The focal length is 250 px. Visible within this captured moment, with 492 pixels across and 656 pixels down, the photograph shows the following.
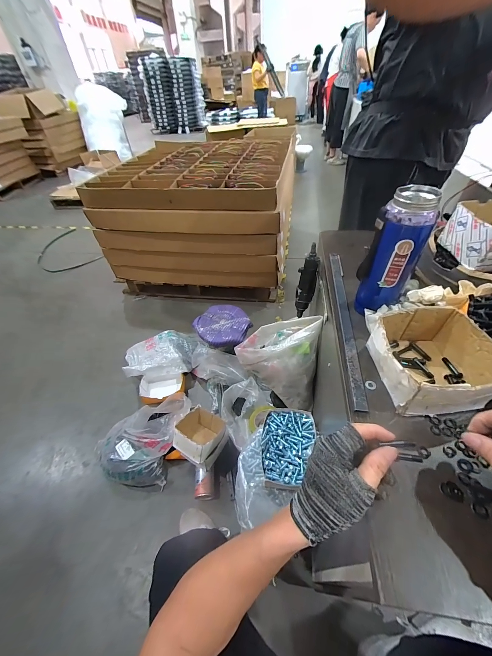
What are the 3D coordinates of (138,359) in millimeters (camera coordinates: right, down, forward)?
(-506, 148, 1177)

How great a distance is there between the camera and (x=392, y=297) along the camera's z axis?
0.473 m

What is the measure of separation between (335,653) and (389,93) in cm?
141.4

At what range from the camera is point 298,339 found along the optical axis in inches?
26.35

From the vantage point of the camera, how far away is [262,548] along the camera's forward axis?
0.278 meters

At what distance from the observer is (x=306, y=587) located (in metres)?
0.686

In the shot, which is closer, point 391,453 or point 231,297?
point 391,453

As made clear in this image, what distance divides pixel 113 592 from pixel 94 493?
0.274 metres

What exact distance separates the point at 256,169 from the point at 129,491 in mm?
1520

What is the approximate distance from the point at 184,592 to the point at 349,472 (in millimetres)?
245

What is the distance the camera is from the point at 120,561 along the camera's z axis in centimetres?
72.6

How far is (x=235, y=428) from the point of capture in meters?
0.919

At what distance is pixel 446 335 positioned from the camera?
42.3 centimetres

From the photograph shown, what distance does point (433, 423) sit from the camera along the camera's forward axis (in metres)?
0.351

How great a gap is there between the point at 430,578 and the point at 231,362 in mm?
914

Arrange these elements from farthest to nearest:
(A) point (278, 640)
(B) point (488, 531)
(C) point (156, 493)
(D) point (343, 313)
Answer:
(C) point (156, 493)
(A) point (278, 640)
(D) point (343, 313)
(B) point (488, 531)

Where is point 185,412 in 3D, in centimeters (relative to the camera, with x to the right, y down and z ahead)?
(-20.7, 28.7, 85.4)

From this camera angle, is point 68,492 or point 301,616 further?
point 68,492

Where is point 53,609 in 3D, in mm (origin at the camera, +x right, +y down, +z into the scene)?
(-504, 735, 656)

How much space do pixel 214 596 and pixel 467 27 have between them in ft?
3.617

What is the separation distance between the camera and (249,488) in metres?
0.601

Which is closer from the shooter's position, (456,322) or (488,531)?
(488,531)

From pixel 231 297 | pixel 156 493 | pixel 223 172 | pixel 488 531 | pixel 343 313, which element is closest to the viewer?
pixel 488 531
